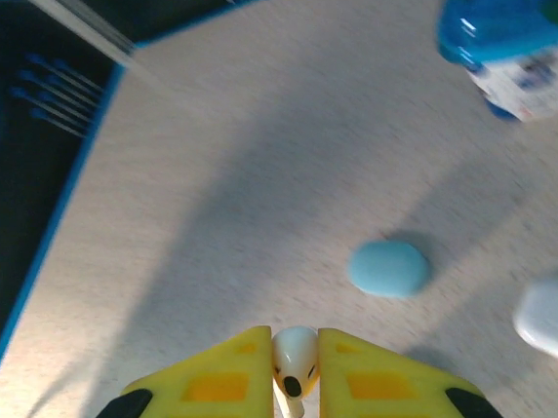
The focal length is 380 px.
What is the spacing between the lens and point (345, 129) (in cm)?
38.5

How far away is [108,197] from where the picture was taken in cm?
62.2

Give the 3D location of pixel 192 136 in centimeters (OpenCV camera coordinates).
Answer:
(-12.2, -10.2, 54.4)

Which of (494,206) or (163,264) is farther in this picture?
(163,264)

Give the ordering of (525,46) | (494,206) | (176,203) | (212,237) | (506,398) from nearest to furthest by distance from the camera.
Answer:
(525,46) → (506,398) → (494,206) → (212,237) → (176,203)

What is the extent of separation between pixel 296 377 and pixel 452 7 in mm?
249

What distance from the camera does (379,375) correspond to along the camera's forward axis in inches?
2.75

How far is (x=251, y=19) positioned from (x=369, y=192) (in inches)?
14.75

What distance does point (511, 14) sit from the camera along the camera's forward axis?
0.21m

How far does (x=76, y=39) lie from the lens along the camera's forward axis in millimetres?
777

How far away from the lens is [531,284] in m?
0.24

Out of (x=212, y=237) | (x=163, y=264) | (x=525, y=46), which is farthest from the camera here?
(x=163, y=264)

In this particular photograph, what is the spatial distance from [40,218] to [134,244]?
0.33m

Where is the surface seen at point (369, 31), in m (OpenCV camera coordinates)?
(0.100, -0.196, 0.416)

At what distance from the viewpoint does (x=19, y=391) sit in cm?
56.5

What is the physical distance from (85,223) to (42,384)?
9.53 inches

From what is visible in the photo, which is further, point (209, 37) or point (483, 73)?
point (209, 37)

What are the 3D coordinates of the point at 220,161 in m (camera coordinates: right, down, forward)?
(-0.073, -0.060, 0.484)

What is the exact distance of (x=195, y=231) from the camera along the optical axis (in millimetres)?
463

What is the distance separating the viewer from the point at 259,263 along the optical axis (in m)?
0.39

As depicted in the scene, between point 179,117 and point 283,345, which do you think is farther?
point 179,117

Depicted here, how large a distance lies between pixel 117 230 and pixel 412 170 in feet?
1.43

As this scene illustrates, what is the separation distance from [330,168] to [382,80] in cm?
10.4
